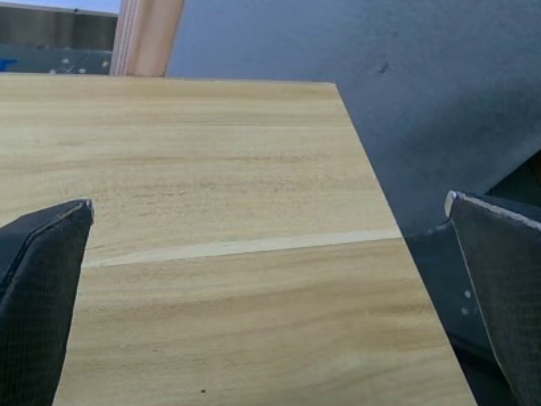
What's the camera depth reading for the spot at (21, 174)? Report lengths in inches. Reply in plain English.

Depth: 7.5 inches.

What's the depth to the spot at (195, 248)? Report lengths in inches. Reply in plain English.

That's 7.7 inches.

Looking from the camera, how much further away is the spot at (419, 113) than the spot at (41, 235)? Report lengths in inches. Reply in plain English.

My estimate is 27.1 inches.

